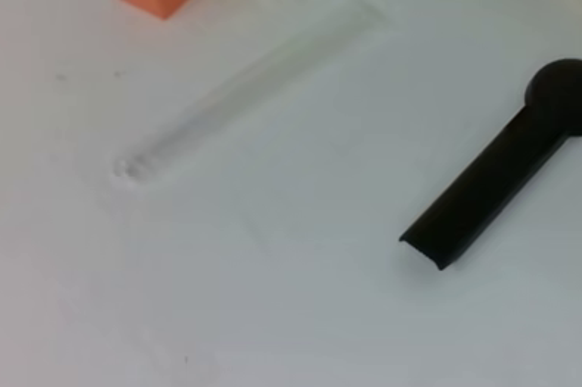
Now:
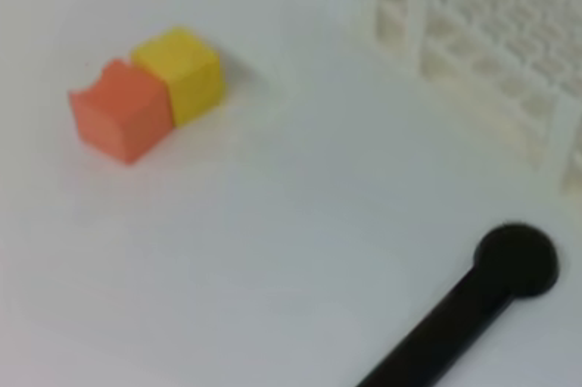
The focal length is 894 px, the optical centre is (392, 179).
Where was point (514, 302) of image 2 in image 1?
[569, 140]
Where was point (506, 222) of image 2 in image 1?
[558, 59]
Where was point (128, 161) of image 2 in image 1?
[164, 15]
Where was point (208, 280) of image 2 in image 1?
[254, 132]
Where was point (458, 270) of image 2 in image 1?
[510, 108]
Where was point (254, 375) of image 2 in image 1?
[307, 223]
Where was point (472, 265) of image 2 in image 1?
[524, 104]
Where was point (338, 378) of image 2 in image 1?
[391, 223]
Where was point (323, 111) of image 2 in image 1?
out of view
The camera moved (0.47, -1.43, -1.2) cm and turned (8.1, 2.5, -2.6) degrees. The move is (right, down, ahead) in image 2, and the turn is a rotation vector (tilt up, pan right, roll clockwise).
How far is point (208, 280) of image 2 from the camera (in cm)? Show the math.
Same point in image 1: (254, 132)
Lens distortion: small
Without the rotation = (254, 132) rotated by (-8.1, -2.5, 2.6) degrees = (213, 252)
Shift in y = 252 - 280 = -28 px
Pixels from centre = 252 - 179 = 73 px
Depth = (focal length * move down - pixels from centre * move ahead) / shift = (894 * (-1.43) - 73 * (-1.2)) / (-28) = (-1278.42 - (-87.6)) / (-28) = -1190.82 / (-28) = 42.5 cm
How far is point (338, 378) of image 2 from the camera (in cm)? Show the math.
Same point in image 1: (391, 223)
Lens distortion: small
Without the rotation = (391, 223) rotated by (-8.1, -2.5, 2.6) degrees = (347, 351)
Shift in y = 351 - 378 = -27 px
Pixels from centre = 351 - 179 = 172 px
Depth = (focal length * move down - pixels from centre * move ahead) / shift = (894 * (-1.43) - 172 * (-1.2)) / (-27) = (-1278.42 - (-206.4)) / (-27) = -1072.02 / (-27) = 39.7 cm
